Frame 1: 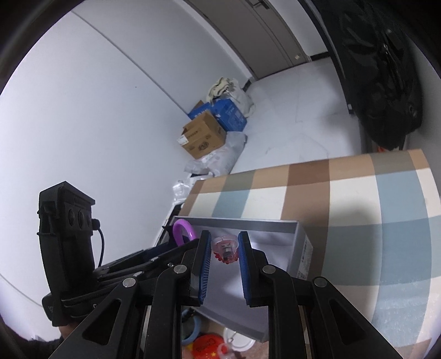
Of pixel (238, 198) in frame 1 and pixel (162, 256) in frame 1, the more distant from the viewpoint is pixel (238, 198) in frame 1.
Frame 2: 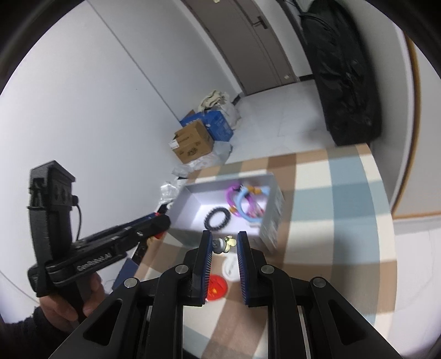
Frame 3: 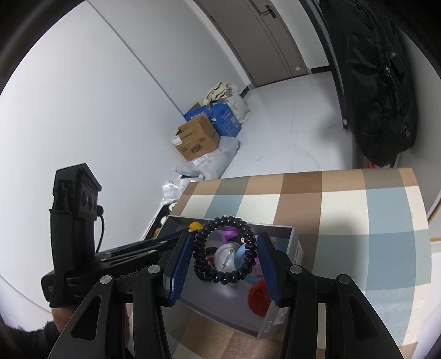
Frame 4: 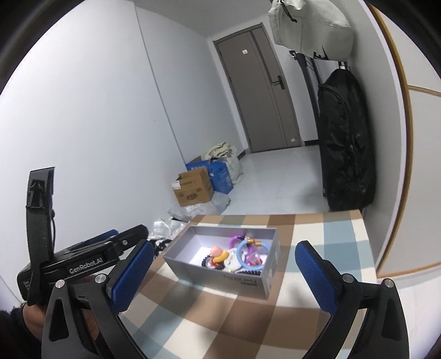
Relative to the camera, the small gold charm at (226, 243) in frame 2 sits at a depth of 12.3 cm.
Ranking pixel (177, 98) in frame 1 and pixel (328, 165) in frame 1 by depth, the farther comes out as pixel (177, 98) in frame 1.
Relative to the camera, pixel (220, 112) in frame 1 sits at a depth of 115.7 cm.
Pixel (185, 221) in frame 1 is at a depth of 16.6 cm.
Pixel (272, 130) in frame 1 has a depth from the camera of 109.5 cm.
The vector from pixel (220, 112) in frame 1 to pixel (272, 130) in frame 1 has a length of 40.2 cm.
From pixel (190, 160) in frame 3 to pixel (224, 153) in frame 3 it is 25.7 cm.
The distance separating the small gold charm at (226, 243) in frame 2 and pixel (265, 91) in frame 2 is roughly 251.4 cm.
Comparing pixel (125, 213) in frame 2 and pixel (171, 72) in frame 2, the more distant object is pixel (171, 72) in frame 2.
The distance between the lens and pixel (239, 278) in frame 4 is 20.1 cm.
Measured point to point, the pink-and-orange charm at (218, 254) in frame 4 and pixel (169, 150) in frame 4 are 124.5 cm apart.
